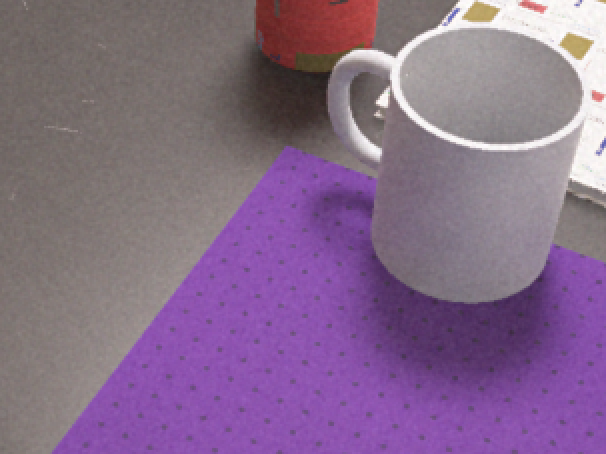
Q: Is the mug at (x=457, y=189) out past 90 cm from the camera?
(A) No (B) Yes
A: (A)
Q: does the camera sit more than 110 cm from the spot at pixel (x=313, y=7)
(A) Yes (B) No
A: (B)
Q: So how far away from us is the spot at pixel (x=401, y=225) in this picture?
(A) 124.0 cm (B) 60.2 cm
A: (B)
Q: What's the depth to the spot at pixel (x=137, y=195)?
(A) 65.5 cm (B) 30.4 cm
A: (A)
